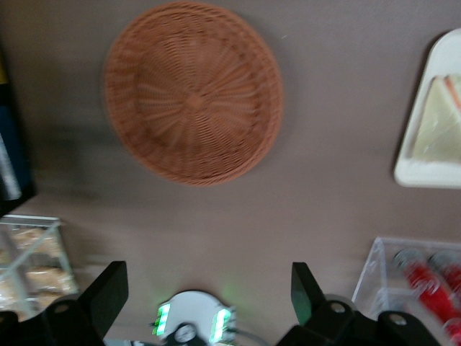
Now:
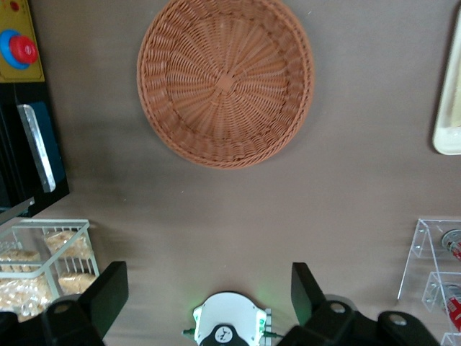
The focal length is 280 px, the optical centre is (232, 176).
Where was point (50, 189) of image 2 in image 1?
[14, 197]
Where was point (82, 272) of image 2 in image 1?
[51, 267]
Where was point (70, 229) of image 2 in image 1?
[40, 227]
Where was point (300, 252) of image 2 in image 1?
[263, 258]
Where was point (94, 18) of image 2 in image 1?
[58, 21]
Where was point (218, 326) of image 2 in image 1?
[182, 324]
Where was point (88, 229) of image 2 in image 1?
[59, 227]
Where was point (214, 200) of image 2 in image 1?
[182, 209]
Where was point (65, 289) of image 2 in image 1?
[33, 282]
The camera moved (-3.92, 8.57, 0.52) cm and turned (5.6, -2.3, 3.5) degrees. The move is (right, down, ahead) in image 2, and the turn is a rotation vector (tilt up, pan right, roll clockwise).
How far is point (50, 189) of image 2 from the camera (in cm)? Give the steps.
Match in image 1: (14, 197)
Lens distortion: small
Without the rotation = (14, 197) rotated by (-5.6, 2.3, -3.5) degrees = (31, 237)
Disparity in y = 237 - 189 = 48 px
Pixels from centre = 237 - 176 = 61 px
Depth = (focal length × move down - pixels from centre × move ahead) / disparity = (280 × 8.57 - 61 × 0.52) / 48 = (2399.6 - 31.72) / 48 = 2367.88 / 48 = 49.3 cm
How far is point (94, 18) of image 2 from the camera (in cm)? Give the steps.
Match in image 1: (58, 21)
Lens distortion: small
Without the rotation = (58, 21) rotated by (-5.6, 2.3, -3.5) degrees = (73, 68)
Disparity in y = 68 - 18 = 50 px
Pixels from centre = 68 - 176 = -108 px
Depth = (focal length × move down - pixels from centre × move ahead) / disparity = (280 × 8.57 - (-108) × 0.52) / 50 = (2399.6 - (-56.16)) / 50 = 2455.76 / 50 = 49.1 cm
